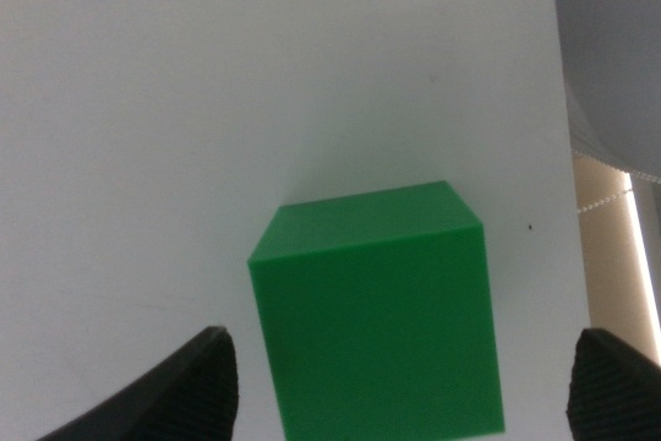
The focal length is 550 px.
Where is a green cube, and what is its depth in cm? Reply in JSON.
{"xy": [375, 311], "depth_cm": 11.8}
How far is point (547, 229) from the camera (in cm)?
17.3
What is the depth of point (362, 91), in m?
0.160
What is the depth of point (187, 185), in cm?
16.4
